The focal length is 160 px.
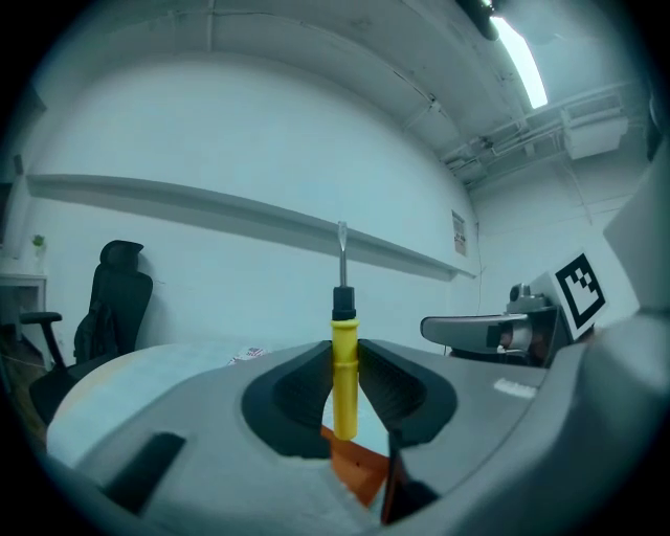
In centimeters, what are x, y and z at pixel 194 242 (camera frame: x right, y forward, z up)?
(-77.1, 67.5, 12.9)

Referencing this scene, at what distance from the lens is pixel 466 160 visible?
1624 millimetres

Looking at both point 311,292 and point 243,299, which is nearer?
point 243,299

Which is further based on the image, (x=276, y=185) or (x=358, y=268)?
(x=358, y=268)

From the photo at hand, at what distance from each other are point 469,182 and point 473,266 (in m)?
1.45

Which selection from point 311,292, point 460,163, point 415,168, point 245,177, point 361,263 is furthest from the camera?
point 460,163

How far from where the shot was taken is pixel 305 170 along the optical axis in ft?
2.79

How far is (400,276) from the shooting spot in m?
1.32

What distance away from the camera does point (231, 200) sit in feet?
2.31

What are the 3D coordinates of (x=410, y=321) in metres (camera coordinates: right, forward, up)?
(0.684, 1.353, -0.520)

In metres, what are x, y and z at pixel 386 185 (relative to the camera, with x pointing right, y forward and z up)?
(0.393, 1.152, 0.643)

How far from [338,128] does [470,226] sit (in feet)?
7.54

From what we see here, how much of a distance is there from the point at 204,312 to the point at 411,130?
260.4 cm

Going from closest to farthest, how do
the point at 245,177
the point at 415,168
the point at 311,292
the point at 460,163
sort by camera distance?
1. the point at 245,177
2. the point at 311,292
3. the point at 415,168
4. the point at 460,163

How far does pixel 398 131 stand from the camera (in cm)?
136.2

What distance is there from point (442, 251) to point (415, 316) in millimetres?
718

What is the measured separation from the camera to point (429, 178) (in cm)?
150.8

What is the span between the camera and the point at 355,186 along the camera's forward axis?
3.301 ft

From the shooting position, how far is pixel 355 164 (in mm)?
1026

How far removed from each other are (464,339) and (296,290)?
2.902 feet

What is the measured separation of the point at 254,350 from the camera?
1.965 feet

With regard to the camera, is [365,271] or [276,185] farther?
[365,271]

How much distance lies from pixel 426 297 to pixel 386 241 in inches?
33.70
